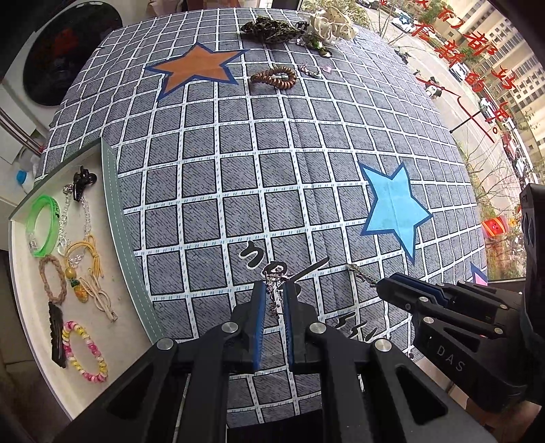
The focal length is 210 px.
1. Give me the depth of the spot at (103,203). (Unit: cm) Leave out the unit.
16.3
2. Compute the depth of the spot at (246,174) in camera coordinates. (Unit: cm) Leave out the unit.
20.0
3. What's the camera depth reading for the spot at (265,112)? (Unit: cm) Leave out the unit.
21.8
